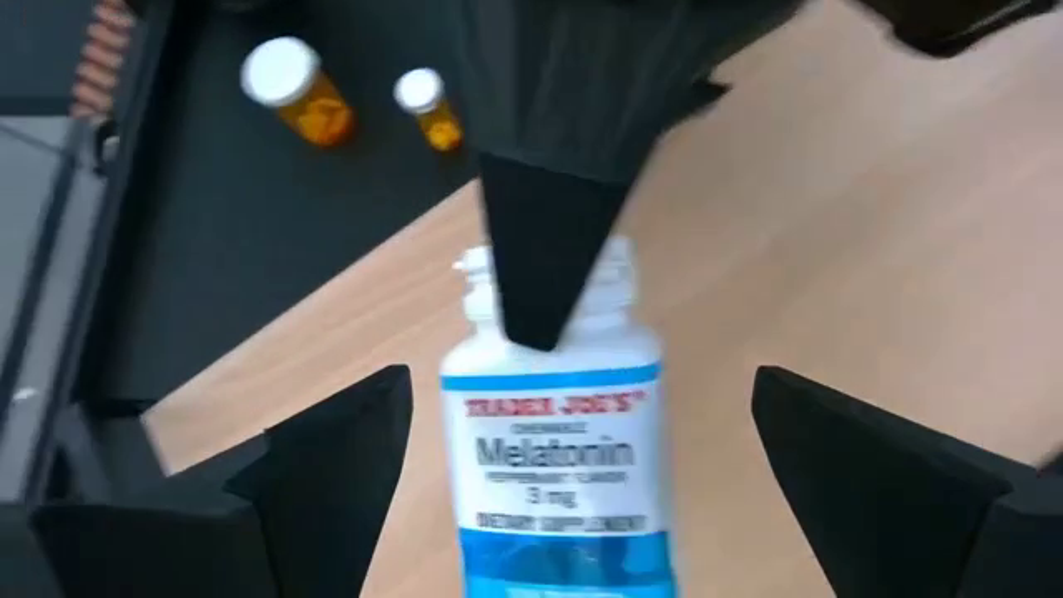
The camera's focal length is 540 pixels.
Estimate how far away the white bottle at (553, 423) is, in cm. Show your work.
True size ≈ 4.5 cm
Edges: (447, 431), (664, 416)
Size in the image = √((664 − 447)² + (431 − 416)²) = 218 px
Distance from the camera = focal length × true size / size in the image = 540 × 4.5 / 218 = 11.1 cm
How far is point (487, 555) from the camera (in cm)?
10.7
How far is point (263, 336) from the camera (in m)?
0.21
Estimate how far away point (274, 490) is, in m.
0.06
